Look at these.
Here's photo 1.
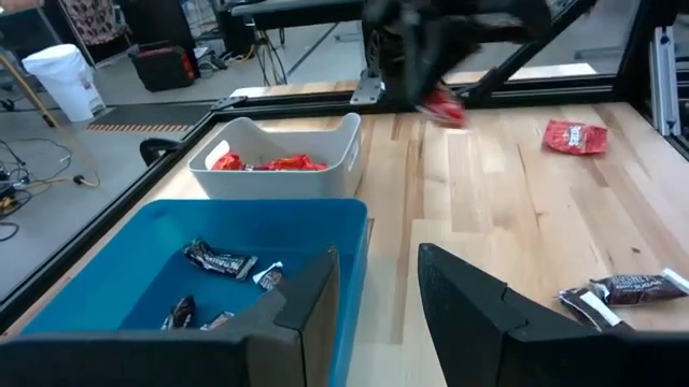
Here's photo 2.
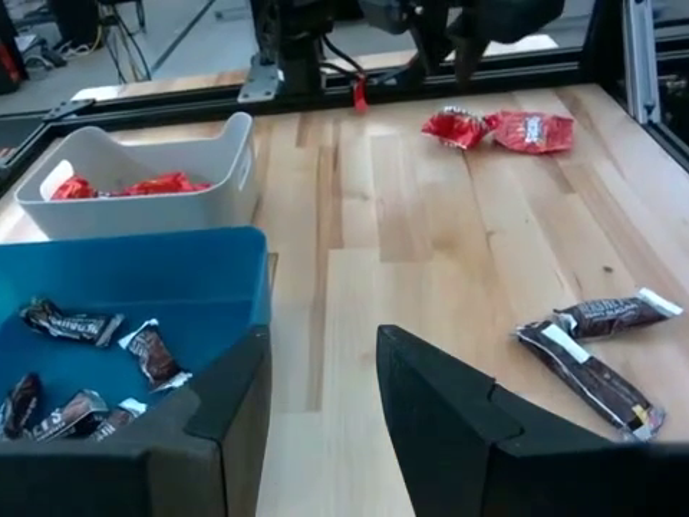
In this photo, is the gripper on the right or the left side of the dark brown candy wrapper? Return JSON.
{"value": "left"}

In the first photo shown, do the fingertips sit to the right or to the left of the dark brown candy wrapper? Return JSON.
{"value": "left"}

